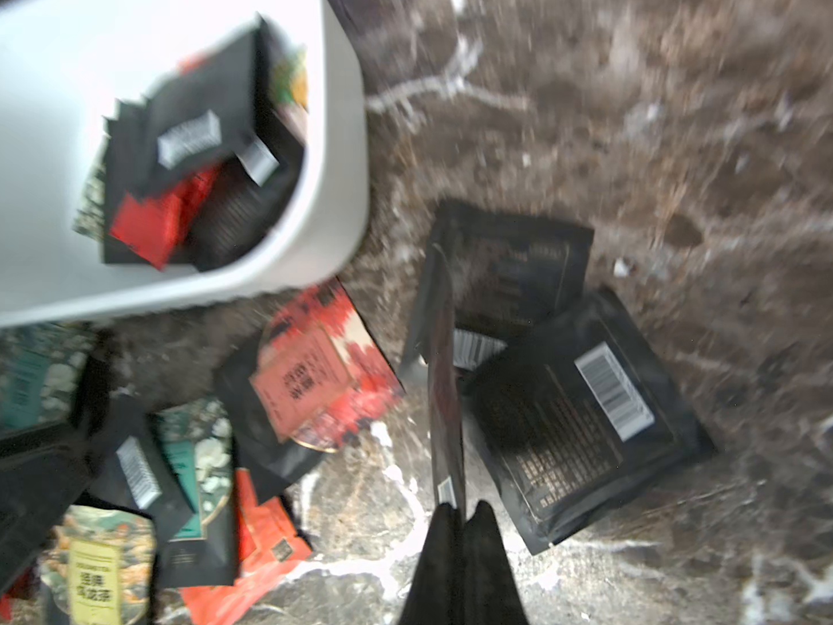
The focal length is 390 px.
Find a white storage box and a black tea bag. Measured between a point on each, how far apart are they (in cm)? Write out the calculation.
White storage box: pixel (71, 48), depth ≈ 21.6 cm
Black tea bag: pixel (583, 421), depth ≈ 17.1 cm
Difference across the image ≈ 32.7 cm
Depth difference = 21.6 − 17.1 = 4.5 cm
Distance = √(difference across the image² + depth difference²) = √(32.7² + 4.5²) = 33.0 cm
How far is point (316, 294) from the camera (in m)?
0.21
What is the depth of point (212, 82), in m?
0.21
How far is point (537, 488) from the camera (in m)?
0.17
